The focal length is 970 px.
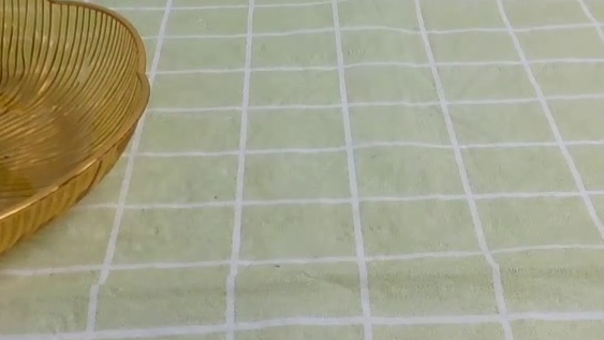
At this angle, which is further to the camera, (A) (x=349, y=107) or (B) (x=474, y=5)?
(B) (x=474, y=5)

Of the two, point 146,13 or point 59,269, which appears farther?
point 146,13

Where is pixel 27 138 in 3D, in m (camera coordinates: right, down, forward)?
(-0.124, -0.014, 0.447)

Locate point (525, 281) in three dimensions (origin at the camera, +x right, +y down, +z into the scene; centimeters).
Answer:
(8.2, 4.1, 35.3)

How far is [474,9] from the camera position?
21.92 inches

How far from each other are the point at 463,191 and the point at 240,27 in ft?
0.638

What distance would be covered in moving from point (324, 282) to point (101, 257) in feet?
0.282

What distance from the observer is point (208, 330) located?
1.101 feet

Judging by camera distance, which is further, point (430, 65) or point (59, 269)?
point (430, 65)

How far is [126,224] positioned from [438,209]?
12.6 centimetres

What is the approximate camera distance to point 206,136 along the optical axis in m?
0.447

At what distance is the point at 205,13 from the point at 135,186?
17.8 cm

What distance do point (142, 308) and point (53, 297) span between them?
0.111 ft

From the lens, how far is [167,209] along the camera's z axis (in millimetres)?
399

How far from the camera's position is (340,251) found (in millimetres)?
371

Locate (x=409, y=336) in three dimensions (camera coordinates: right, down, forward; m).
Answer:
(0.037, 0.057, 0.330)

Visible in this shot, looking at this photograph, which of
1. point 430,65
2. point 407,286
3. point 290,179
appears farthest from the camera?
point 430,65

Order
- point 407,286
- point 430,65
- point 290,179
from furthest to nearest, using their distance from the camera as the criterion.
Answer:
1. point 430,65
2. point 290,179
3. point 407,286

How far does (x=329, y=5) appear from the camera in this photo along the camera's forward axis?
0.567 m

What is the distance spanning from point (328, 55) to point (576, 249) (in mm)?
194

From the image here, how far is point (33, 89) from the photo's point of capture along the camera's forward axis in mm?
473

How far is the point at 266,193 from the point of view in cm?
40.6

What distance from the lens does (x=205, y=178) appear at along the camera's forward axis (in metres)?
0.417
